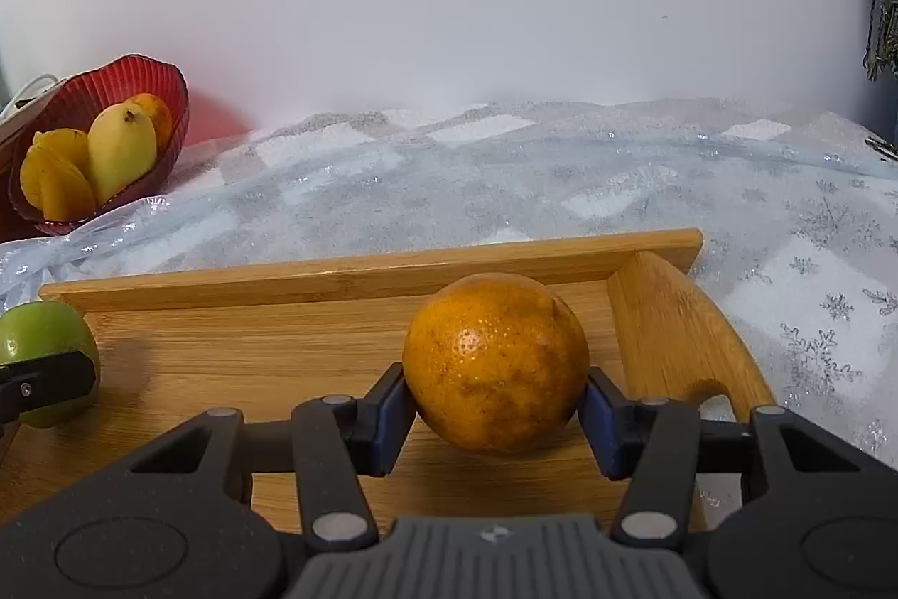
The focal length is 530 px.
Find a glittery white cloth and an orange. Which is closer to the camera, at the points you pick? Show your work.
Glittery white cloth: pixel (823, 248), depth ~ 24.6 cm
Orange: pixel (496, 362), depth ~ 11.8 cm
Compare the depths: 11.8 < 24.6
Closer to the camera: orange
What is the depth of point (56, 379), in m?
0.149
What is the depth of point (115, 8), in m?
0.461
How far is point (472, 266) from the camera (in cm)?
22.5
